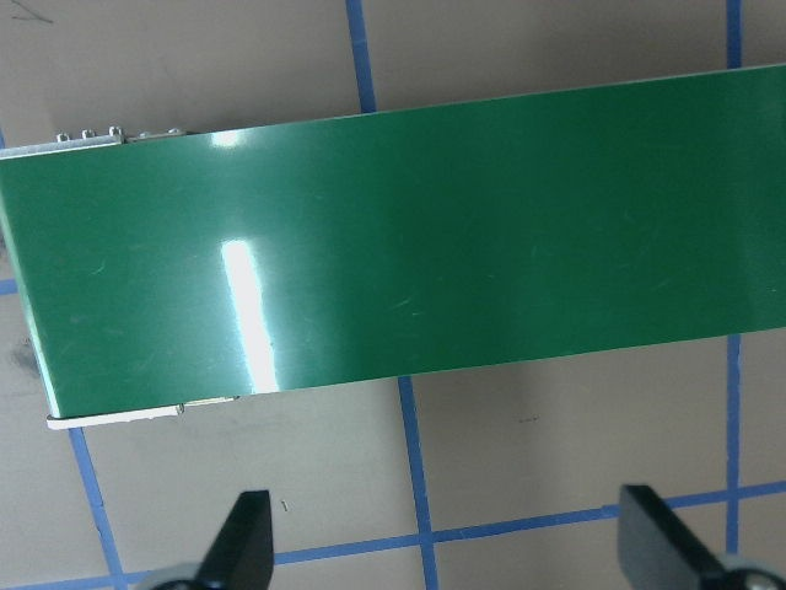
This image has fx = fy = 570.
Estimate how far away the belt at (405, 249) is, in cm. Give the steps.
True span ≈ 14.9 cm
Edge pixels: (389, 113), (421, 372)
Span in pixels = √((421 − 389)² + (372 − 113)²) = 261 px
Depth = focal length × true span ÷ span in pixels = 570 × 14.9 ÷ 261 = 32.5 cm
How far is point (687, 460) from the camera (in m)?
0.431
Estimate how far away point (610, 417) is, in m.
0.421
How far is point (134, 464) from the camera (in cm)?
41.7
